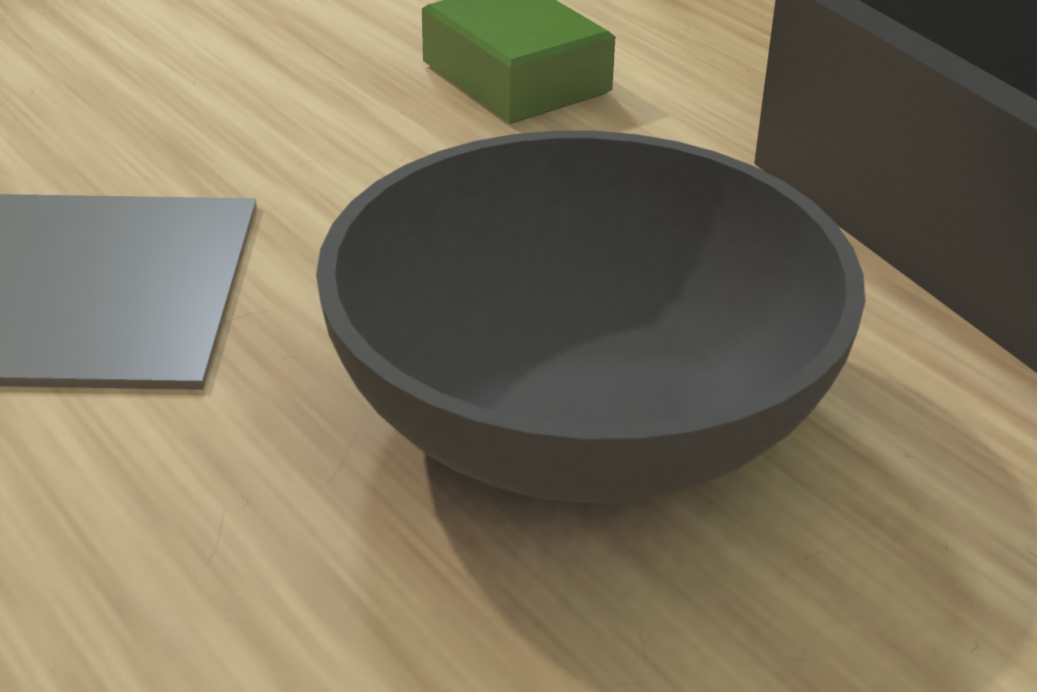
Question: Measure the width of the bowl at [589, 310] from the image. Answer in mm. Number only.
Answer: 83

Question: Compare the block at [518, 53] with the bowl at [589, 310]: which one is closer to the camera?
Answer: bowl

